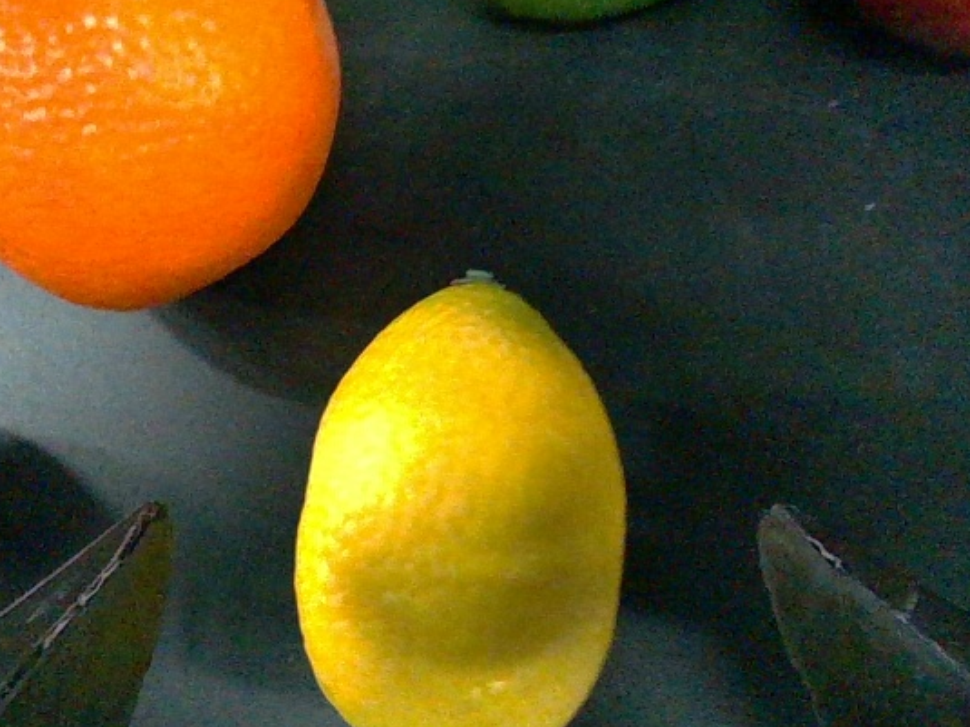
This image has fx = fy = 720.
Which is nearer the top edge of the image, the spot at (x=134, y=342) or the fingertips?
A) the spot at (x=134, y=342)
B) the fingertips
A)
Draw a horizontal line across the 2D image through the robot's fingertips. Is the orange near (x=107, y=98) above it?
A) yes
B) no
A)
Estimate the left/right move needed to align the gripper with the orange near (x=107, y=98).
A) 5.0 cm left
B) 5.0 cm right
A)
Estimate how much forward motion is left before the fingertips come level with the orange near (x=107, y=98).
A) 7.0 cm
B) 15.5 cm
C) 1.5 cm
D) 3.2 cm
D)
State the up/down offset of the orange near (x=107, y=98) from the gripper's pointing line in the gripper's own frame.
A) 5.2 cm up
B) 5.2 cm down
A)
